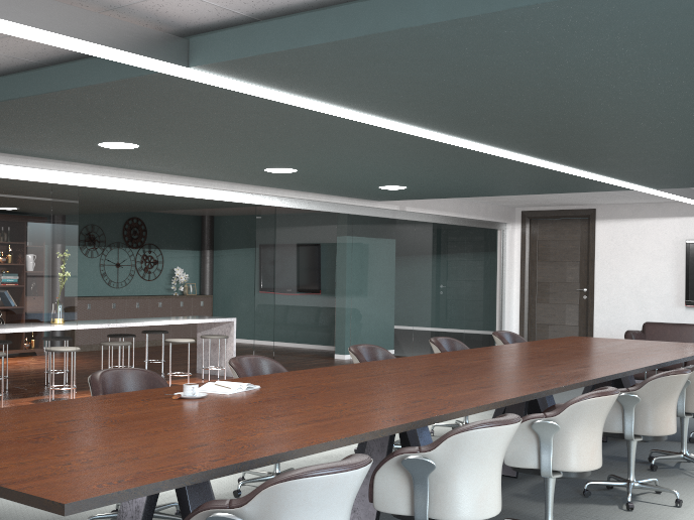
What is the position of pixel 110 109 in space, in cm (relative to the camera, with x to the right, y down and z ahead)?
(-114, -73, 427)

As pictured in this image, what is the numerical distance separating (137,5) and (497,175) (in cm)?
438

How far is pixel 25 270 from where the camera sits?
6.22 meters

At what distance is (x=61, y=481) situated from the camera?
7.52ft

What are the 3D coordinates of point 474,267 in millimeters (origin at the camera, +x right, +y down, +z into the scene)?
(1661, 101, 11797)

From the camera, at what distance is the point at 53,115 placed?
445 cm

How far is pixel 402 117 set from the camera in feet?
14.6

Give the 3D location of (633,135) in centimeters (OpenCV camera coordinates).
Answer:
(156, -68, 498)

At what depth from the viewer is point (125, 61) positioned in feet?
10.6

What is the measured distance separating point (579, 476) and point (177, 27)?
8.47ft

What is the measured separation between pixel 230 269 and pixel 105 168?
29.6 feet

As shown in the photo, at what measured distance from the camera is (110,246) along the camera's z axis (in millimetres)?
14201

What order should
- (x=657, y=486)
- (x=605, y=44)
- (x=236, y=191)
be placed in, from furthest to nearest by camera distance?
(x=236, y=191), (x=657, y=486), (x=605, y=44)

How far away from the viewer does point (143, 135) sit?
5.10 m

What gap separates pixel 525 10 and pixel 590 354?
4.23 meters

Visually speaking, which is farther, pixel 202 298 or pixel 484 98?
pixel 202 298

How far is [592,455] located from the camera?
4.01 m

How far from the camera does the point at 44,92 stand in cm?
390

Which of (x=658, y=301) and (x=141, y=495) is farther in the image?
(x=658, y=301)

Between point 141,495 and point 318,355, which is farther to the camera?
point 318,355

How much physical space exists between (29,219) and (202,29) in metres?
3.33

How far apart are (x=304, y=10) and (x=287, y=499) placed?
1.75 metres

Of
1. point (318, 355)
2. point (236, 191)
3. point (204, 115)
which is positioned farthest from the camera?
point (318, 355)
